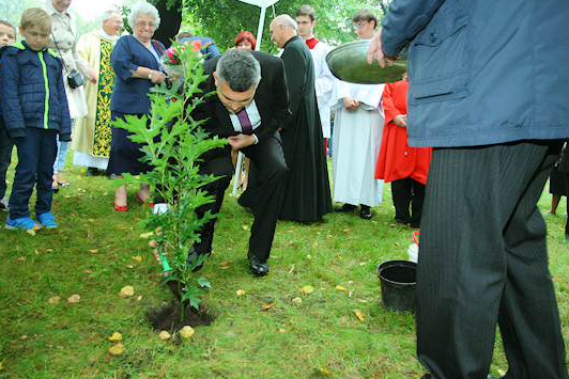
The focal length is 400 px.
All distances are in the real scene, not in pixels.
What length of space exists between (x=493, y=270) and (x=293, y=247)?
244 cm

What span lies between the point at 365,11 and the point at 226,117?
9.29ft

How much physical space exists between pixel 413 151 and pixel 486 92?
337 centimetres

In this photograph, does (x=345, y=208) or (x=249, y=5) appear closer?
(x=345, y=208)

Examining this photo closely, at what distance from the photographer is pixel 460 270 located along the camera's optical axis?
1.45 meters

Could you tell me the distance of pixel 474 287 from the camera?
1.45 m

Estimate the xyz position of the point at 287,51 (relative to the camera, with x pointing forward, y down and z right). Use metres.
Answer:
(4.46, -1.53, 0.03)

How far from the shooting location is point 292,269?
3.24 metres

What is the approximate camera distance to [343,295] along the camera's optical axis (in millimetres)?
2871

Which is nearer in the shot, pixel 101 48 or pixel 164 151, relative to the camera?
pixel 164 151

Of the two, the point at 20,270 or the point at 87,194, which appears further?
the point at 87,194

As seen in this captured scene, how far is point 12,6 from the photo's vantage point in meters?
70.3

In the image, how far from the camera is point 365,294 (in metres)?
2.91

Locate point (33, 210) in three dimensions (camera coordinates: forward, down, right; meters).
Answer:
(4.10, 0.22, -2.57)

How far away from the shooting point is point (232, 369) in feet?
6.35

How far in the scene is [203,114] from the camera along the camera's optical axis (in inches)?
113

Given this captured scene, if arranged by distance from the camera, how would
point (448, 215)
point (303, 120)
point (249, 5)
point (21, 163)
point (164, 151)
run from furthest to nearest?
point (249, 5)
point (303, 120)
point (21, 163)
point (164, 151)
point (448, 215)

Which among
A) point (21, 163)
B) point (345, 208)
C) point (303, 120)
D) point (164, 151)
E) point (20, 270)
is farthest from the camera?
point (345, 208)

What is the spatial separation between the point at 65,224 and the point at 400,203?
12.3 feet

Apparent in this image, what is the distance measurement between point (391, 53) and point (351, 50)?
554 millimetres

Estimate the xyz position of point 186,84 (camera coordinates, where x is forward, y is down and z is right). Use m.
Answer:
(2.17, -0.57, -0.53)

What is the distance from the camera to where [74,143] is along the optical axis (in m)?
6.21

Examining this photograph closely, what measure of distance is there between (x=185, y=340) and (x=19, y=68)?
283 centimetres
